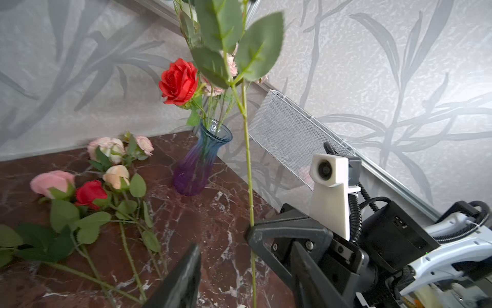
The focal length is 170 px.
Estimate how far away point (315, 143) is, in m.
0.656
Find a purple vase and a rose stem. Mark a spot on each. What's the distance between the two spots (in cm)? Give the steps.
Purple vase: at (192, 171), depth ≈ 51.4 cm
Rose stem: at (82, 246), depth ≈ 31.8 cm
Gap in the image plane ≈ 18.1 cm
Depth gap = 51.4 - 31.8 = 19.6 cm
Distance = √(gap in the image plane² + depth gap²) = √(18.1² + 19.6²) = 26.7 cm
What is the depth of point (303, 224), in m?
0.173
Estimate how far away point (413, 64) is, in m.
0.528
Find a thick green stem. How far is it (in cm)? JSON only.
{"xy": [122, 229], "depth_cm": 36.8}
